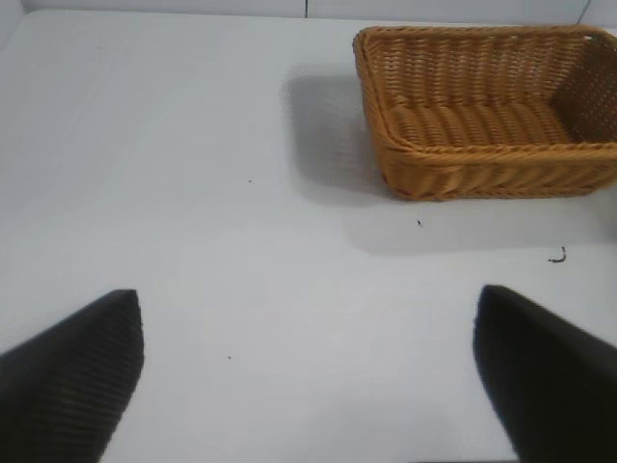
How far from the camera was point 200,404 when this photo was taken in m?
0.353

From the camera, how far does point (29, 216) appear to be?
44.7 cm

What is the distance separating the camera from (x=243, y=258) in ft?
1.410

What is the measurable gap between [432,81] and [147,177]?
318 millimetres

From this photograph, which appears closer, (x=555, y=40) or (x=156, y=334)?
(x=156, y=334)

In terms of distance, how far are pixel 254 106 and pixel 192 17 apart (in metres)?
0.203

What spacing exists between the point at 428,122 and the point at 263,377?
324 mm

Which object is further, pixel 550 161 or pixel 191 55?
pixel 191 55

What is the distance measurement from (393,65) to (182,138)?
0.236 meters

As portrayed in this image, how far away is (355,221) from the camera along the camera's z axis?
0.463 meters

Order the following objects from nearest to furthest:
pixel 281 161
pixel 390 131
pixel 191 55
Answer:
pixel 390 131
pixel 281 161
pixel 191 55

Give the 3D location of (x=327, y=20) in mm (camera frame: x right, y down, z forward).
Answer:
(17, -271, 686)

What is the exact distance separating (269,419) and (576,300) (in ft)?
0.900

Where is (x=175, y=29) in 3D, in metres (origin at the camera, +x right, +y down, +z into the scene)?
(-0.180, -0.245, 0.650)

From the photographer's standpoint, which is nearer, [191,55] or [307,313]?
[307,313]

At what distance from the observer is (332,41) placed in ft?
2.143

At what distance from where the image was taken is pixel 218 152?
50.9cm

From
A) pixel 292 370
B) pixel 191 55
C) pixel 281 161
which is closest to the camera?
pixel 292 370

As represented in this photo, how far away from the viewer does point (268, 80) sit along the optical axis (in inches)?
23.33

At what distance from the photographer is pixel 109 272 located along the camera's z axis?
41.6cm

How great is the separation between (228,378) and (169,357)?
0.157 ft

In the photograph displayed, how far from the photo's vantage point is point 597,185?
481 millimetres

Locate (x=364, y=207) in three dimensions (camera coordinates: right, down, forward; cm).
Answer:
(4.8, -1.0, 47.3)
